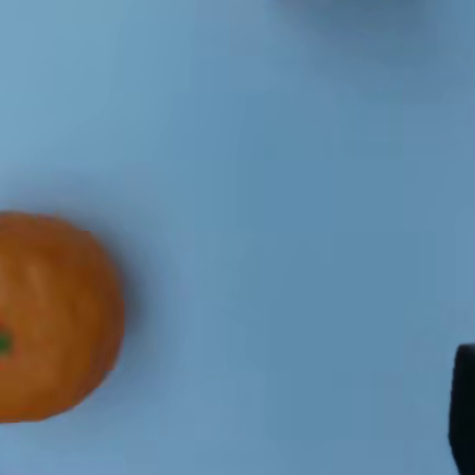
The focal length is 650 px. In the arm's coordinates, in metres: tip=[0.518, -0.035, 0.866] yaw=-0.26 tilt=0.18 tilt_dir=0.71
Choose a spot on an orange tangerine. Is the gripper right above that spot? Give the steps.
Orange tangerine: pixel (13, 311)
Spot straight below the gripper: (166, 210)
Gap right in the picture ≈ -0.049 m
Gap up in the picture ≈ -0.014 m
Picture right, in the arm's axes = (cos(yaw), sin(yaw)) = (cos(-0.26), sin(-0.26)) = (0.966, -0.257)
Picture up, in the arm's axes = (-sin(yaw), cos(yaw)) = (0.257, 0.966)
Move = gap right × picture right + gap up × picture up = -0.049 × (0.966, -0.257) + (-0.014) × (0.257, 0.966) = (-0.051, -0.001) m
Goal = tip + move = (0.518, -0.035) + (-0.051, -0.001) = (0.467, -0.036) m
Distance to move = √((-0.051)² + (-0.001)²) = 0.051 m
Lined up (within 0.02 m)? 0.051 ≥ 0.02, so no
